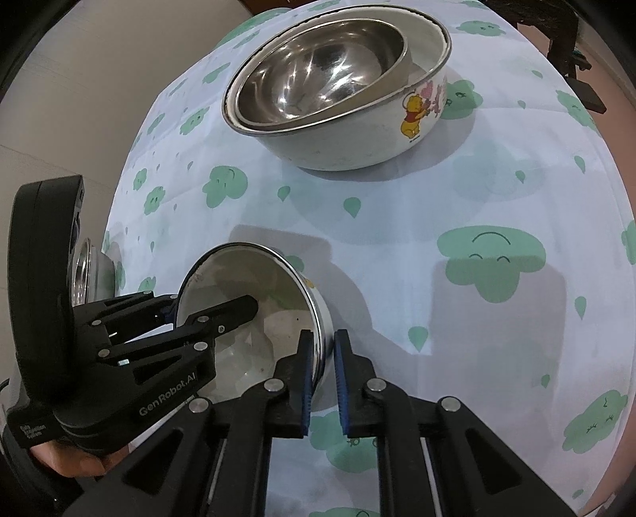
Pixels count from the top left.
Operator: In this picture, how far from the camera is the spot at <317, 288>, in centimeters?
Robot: Around 14.4 cm.
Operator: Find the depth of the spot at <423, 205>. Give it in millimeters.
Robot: Around 133 mm.
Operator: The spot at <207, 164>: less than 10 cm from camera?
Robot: No.
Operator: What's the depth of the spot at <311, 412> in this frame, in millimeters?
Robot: Around 141 mm.
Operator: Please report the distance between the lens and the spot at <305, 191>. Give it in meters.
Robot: Around 0.168 m.
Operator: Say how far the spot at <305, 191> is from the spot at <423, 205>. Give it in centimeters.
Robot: Around 8.2 cm.
